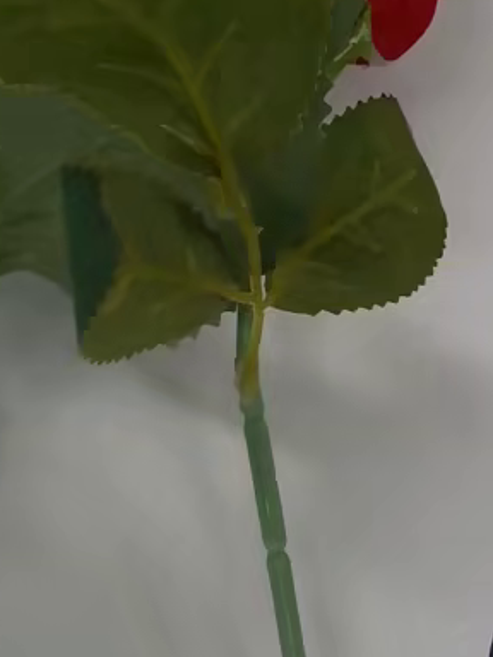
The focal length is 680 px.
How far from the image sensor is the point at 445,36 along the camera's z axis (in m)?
0.172

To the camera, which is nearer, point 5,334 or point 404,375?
point 404,375

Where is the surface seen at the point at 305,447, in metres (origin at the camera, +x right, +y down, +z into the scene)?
(0.015, 0.030, 0.176)

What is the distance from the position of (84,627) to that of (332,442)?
0.281 ft

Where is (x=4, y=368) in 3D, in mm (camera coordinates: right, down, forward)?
(-72, 12, 198)

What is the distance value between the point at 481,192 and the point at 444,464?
6.7cm

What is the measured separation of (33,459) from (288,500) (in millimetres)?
74

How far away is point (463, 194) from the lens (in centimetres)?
17.0

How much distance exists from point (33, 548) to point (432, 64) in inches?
6.75

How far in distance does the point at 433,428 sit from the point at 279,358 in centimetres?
4.1

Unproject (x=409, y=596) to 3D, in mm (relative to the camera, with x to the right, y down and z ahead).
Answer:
(38, 63, 169)

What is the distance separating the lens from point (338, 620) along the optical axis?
173mm

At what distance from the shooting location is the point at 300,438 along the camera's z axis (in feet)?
0.579

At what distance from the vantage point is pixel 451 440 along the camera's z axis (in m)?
0.168

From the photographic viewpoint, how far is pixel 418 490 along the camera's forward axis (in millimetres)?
170

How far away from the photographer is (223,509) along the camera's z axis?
0.181 metres

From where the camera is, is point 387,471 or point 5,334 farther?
point 5,334

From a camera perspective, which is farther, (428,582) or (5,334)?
(5,334)

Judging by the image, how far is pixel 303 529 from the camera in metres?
0.176

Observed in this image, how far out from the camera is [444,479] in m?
0.168

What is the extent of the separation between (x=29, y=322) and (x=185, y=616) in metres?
0.092
